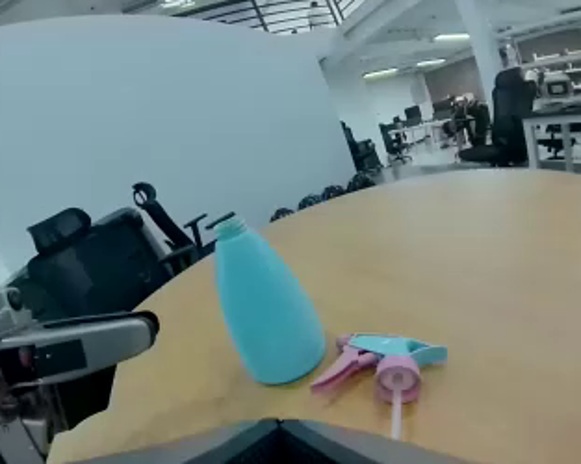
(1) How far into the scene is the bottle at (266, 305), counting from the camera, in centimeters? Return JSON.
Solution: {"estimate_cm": 18.9}
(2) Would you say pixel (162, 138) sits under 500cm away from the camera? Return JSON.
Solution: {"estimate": true}
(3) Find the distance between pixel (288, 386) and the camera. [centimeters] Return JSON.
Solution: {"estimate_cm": 19.3}
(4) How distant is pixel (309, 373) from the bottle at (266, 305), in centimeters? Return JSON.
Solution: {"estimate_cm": 6.8}
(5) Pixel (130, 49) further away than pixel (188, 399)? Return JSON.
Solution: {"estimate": true}
